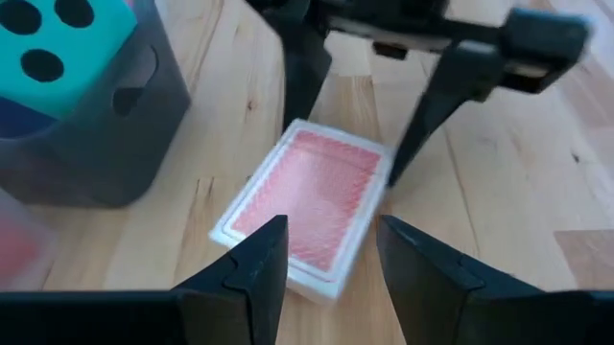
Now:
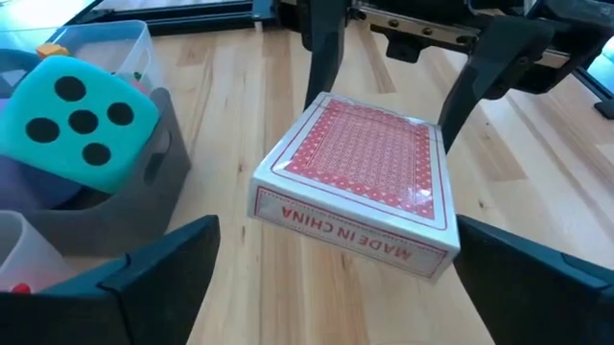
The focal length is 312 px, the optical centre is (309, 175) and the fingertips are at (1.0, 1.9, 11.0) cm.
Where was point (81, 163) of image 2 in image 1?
[19, 76]
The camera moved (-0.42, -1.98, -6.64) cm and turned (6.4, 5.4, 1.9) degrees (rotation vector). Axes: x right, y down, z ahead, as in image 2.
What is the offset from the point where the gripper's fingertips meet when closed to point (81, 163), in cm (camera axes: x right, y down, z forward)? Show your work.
Same point in image 1: (19, 76)
Lens distortion: small
Corrected for the turn = (19, 76) rotated by (-6.4, -5.4, -1.9) degrees = (-34, 116)
Shift in x = -34 - 81 = -115 px
Pixels from centre = -34 - 309 = -343 px
Depth = (focal length * move right - pixels from centre * move ahead) / shift = (312 * (-0.42) - (-343) * (-6.64)) / (-115) = (-131.04 - 2277.52) / (-115) = -2408.56 / (-115) = 20.9 cm
Right of the camera: about -15.5 cm
Down from the camera: about -0.8 cm
Offset = (right, down, depth) - fingertips = (-15.5, -0.8, 20.9) - (1.0, 1.9, 11.0) = (-16.5, -2.7, 9.9) cm
Would the fingertips close on that exact spot? no
